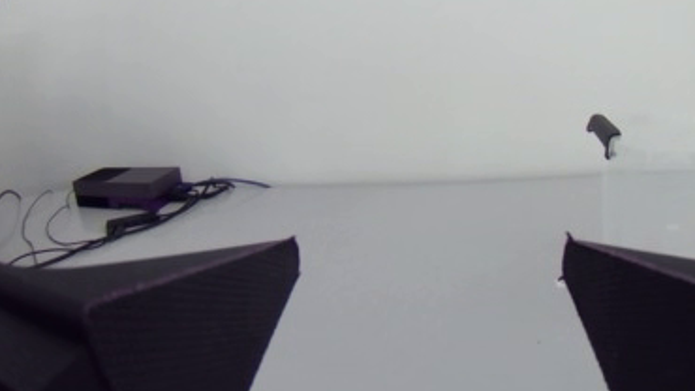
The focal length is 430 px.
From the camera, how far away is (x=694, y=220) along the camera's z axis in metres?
0.269

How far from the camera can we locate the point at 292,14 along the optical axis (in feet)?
2.448

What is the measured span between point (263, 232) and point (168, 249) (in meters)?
0.154

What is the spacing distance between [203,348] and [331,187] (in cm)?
76.9

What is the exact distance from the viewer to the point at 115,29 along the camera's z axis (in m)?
0.826

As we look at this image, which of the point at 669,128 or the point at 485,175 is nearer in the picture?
the point at 669,128

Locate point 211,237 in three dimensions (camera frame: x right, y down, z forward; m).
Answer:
(-0.213, 0.069, 0.640)

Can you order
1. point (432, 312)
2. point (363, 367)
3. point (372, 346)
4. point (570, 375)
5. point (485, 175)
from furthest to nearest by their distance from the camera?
point (485, 175) > point (432, 312) > point (372, 346) > point (363, 367) > point (570, 375)

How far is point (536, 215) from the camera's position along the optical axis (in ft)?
1.963

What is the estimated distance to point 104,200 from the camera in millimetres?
790

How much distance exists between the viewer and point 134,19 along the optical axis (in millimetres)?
810

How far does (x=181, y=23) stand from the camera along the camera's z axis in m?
0.793

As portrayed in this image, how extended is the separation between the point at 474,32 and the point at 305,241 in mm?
463

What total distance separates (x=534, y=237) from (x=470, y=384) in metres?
0.287

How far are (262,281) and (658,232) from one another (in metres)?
0.338

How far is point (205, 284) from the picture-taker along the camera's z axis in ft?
0.237

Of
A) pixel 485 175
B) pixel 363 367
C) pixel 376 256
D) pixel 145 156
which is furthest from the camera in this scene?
pixel 145 156

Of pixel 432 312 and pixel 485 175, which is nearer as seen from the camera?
pixel 432 312

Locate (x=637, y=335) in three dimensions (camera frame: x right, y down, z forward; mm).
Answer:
(52, 28, 63)

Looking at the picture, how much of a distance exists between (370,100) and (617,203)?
539 mm

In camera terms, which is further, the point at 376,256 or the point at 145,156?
the point at 145,156

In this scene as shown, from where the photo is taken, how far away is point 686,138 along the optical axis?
372mm

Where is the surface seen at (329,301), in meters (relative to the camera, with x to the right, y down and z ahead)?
(-0.022, 0.115, 0.455)
